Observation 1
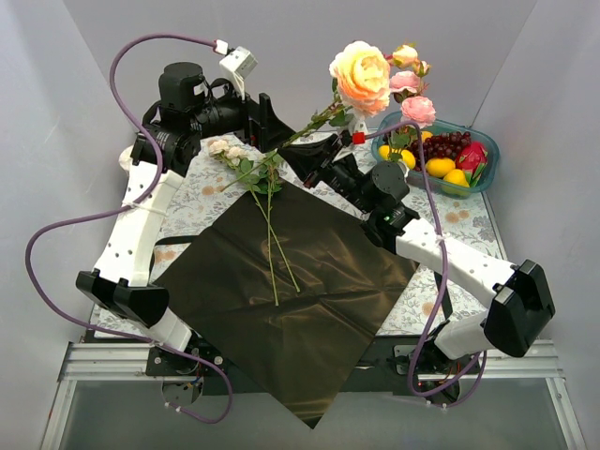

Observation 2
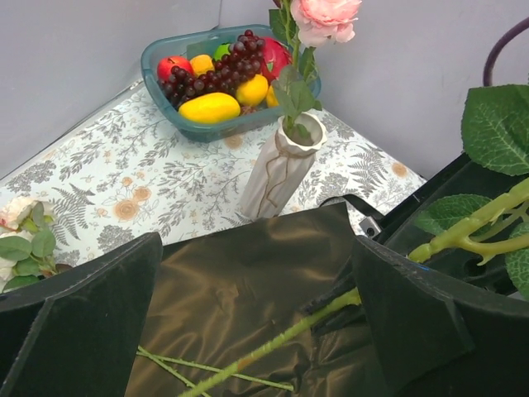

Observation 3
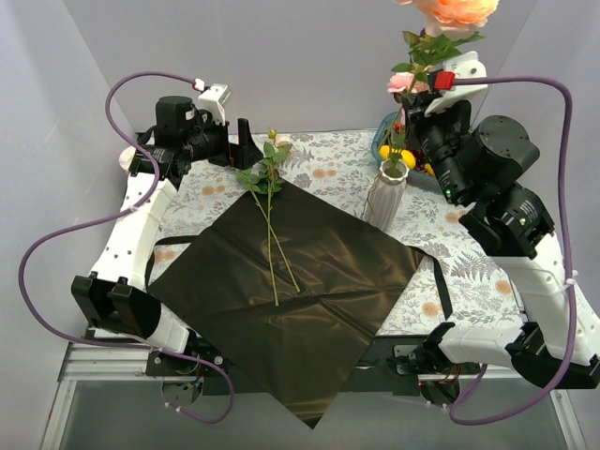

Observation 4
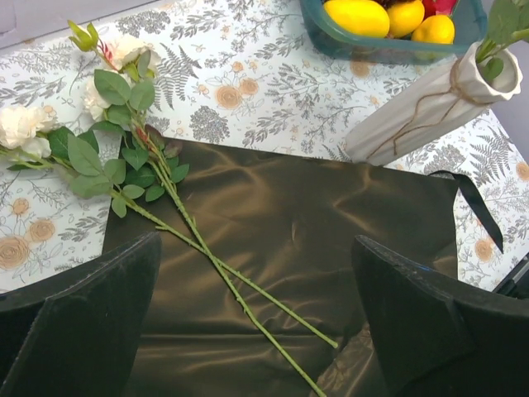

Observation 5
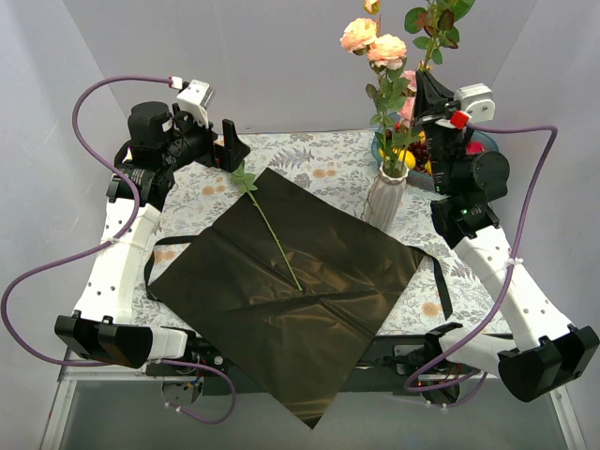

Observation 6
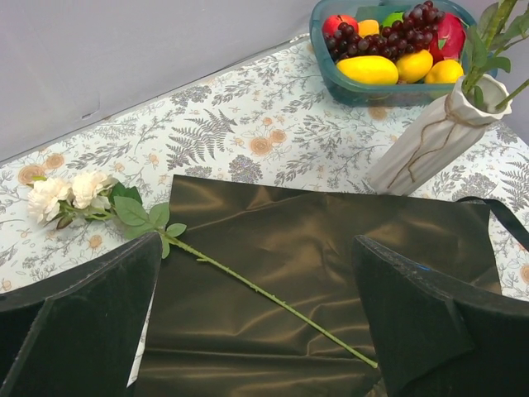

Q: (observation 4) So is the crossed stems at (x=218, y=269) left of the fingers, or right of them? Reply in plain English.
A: I'm going with left.
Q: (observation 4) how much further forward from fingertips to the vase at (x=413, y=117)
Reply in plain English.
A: 25.3 centimetres forward.
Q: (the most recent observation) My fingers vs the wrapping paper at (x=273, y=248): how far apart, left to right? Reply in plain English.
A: Close to 2.5 centimetres to the right.
